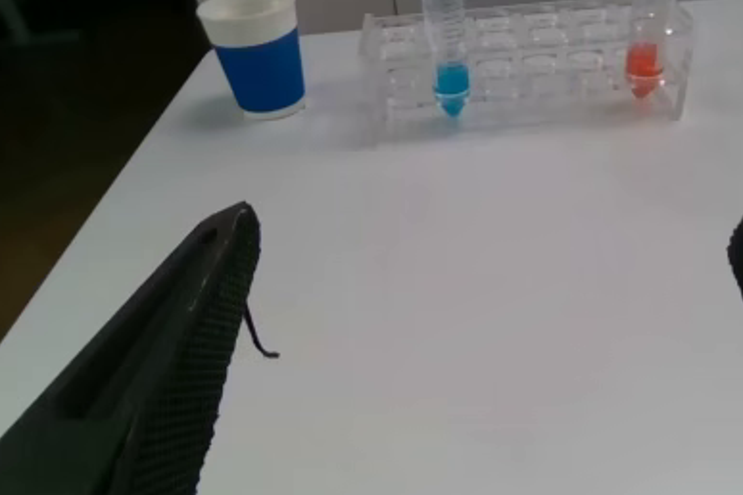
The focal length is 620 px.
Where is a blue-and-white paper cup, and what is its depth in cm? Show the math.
Location: (248, 18)
Endpoints: (220, 57), (298, 49)
Size in the image = sqrt((298 - 220)^2 + (57 - 49)^2) = 78 px
Real size: about 6.2 cm
Depth = focal length * real size / size in the image = 620 * 6.2 / 78 = 49.3 cm
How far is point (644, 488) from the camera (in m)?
0.254
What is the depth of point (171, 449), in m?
0.081
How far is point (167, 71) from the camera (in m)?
2.516
